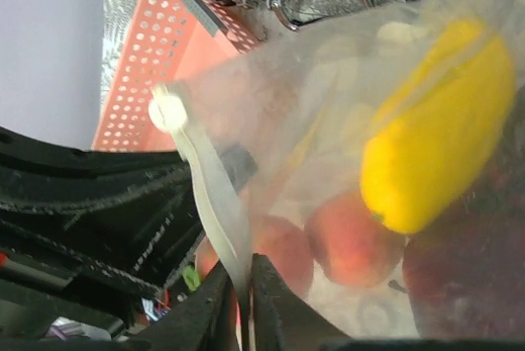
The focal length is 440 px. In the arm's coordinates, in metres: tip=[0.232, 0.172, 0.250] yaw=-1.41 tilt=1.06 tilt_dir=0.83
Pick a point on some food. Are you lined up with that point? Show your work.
Food: at (356, 248)
Where the gripper would land, going straight down: (313, 243)
Offset right in the picture ≈ 0.012 m
Offset up in the picture ≈ -0.002 m
Picture right, in the arm's axes = (cos(yaw), sin(yaw)) = (cos(-1.41), sin(-1.41)) = (0.160, -0.987)
Picture up, in the arm's axes = (-sin(yaw), cos(yaw)) = (0.987, 0.160)
Move = offset right × picture right + offset up × picture up = 0.012 × (0.160, -0.987) + (-0.002) × (0.987, 0.160) = (0.000, -0.012) m
Target = tip + move = (0.232, 0.172) + (0.000, -0.012) = (0.232, 0.160) m
Distance to move = √(0.000² + (-0.012)²) = 0.012 m
Lined up (within 0.02 m)? 0.012 < 0.02, so yes
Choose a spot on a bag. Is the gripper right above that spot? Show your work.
Bag: at (448, 121)
Where the gripper would land, going straight down: (313, 243)
Offset right in the picture ≈ 0.025 m
Offset up in the picture ≈ 0.049 m
Picture right, in the arm's axes = (cos(yaw), sin(yaw)) = (cos(-1.41), sin(-1.41)) = (0.160, -0.987)
Picture up, in the arm's axes = (-sin(yaw), cos(yaw)) = (0.987, 0.160)
Move = offset right × picture right + offset up × picture up = 0.025 × (0.160, -0.987) + 0.049 × (0.987, 0.160) = (0.052, -0.017) m
Target = tip + move = (0.232, 0.172) + (0.052, -0.017) = (0.284, 0.155) m
Distance to move = √(0.052² + (-0.017)²) = 0.055 m
Lined up (within 0.02 m)? 0.055 ≥ 0.02, so no
